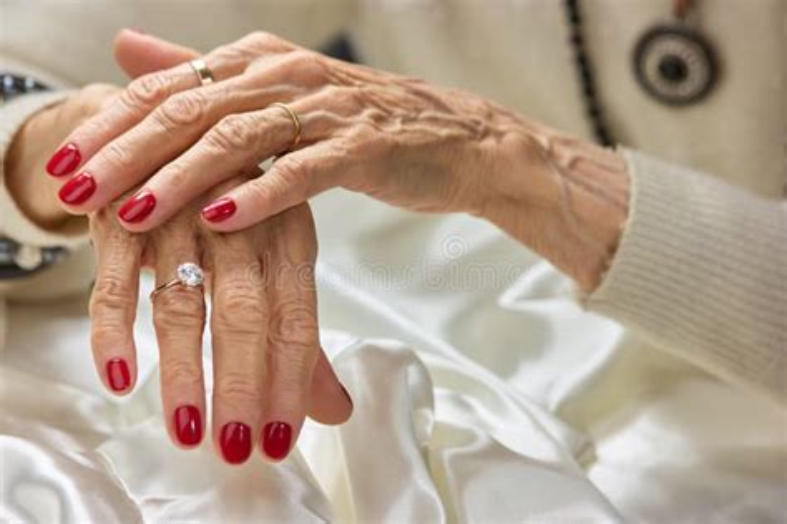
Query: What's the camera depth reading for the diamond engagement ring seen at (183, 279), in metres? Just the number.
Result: 0.574
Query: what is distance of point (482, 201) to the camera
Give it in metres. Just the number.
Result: 0.671
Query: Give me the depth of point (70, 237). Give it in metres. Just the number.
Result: 0.696
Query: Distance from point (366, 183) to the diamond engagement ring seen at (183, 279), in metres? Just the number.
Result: 0.093
